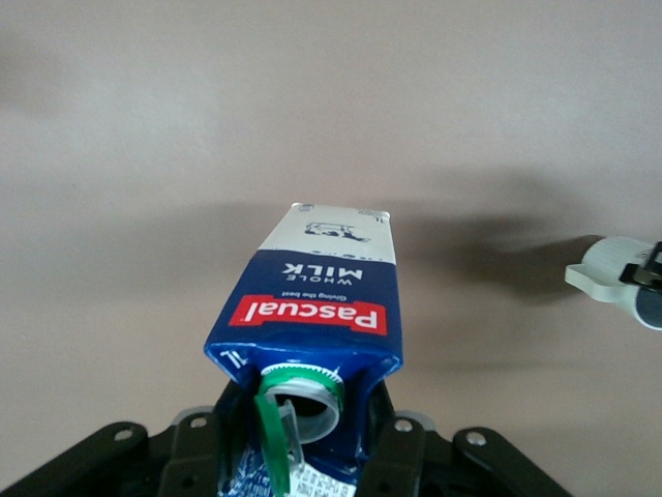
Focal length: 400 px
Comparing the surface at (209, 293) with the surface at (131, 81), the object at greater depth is the surface at (209, 293).
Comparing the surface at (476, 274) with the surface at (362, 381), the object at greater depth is the surface at (476, 274).
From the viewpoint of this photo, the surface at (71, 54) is 45.1cm away.
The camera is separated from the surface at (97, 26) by 44.3cm.
